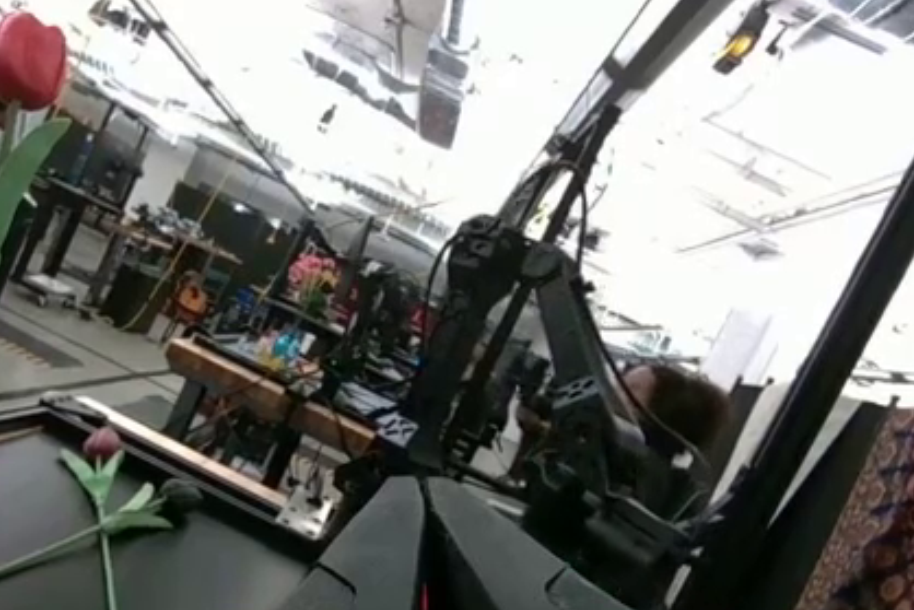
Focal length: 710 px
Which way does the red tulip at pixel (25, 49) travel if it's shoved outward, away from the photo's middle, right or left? left
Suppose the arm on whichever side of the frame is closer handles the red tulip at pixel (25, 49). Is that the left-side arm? yes
